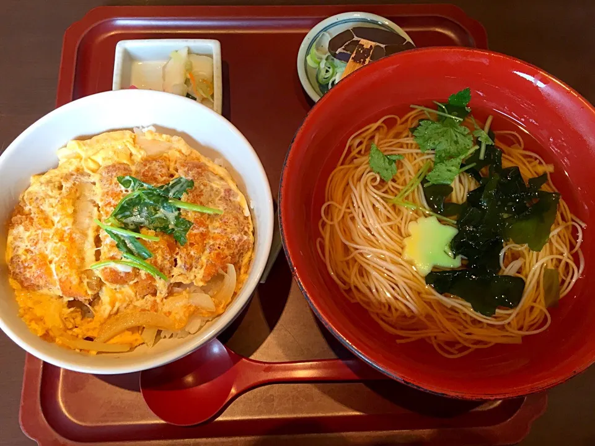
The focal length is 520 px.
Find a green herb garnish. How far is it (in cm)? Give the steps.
Location: (149, 217)
Edge pixels: (95, 264), (193, 183)
Apparent size = √((193 - 95)² + (264 - 183)²) = 127 px
Physical size ≈ 7.4 cm
Distance from the camera = focal length · physical size / apparent size = 520 · 7.4 / 127 = 30.3 cm
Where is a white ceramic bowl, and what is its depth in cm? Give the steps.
Location: (333, 31)
Edge pixels: (297, 70), (375, 15)
Apparent size = √((375 - 297)² + (70 - 15)²) = 95 px
Physical size ≈ 7.6 cm
Distance from the camera = focal length · physical size / apparent size = 520 · 7.6 / 95 = 41.6 cm
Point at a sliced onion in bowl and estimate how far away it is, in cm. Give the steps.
Location: (132, 323)
Edge pixels: (99, 331), (170, 319)
Apparent size = √((170 - 99)² + (331 - 319)²) = 72 px
Physical size ≈ 4.1 cm
Distance from the camera = focal length · physical size / apparent size = 520 · 4.1 / 72 = 29.6 cm
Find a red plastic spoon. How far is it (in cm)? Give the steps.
Location: (229, 380)
Edge pixels: (142, 393), (382, 374)
Apparent size = √((382 - 142)² + (393 - 374)²) = 241 px
Physical size ≈ 15.0 cm
Distance from the camera = focal length · physical size / apparent size = 520 · 15.0 / 241 = 32.4 cm
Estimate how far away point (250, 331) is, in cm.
34.4
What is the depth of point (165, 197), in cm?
30.8
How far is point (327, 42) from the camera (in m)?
0.417
